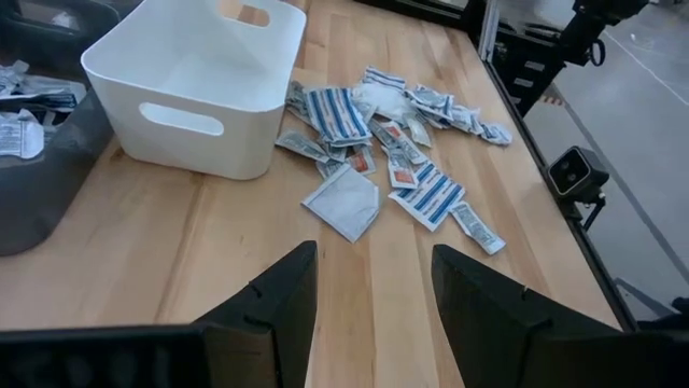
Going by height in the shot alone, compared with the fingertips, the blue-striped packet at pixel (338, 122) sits higher.
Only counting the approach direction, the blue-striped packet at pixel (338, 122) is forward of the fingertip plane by 26.4 cm.
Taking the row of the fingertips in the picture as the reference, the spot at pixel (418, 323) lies below it.
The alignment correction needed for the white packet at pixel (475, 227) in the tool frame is 11.0 cm to the right and 8.5 cm down.
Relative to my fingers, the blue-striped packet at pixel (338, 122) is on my left.
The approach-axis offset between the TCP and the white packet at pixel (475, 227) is 20.5 cm.
